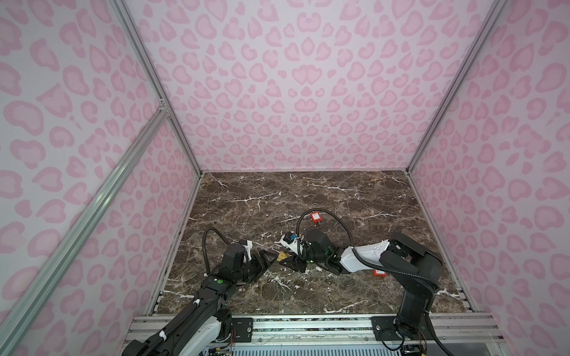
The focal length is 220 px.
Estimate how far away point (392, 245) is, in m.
0.54
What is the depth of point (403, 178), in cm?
119.8
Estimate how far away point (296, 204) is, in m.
1.09
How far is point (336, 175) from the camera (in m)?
1.21
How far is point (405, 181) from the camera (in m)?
1.18
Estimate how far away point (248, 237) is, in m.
0.97
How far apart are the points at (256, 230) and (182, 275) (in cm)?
33.5
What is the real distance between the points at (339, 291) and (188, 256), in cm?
62.7
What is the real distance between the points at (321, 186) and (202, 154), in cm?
65.3
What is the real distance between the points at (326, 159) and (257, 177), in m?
0.39
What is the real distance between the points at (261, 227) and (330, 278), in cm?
36.5
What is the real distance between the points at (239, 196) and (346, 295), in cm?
66.4
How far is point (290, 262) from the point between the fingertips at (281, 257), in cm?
8.5
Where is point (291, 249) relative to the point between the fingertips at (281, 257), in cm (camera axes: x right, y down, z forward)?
3.9, -5.4, -8.3
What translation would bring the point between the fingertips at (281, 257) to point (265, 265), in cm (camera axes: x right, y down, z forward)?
-5.1, -0.7, -10.7
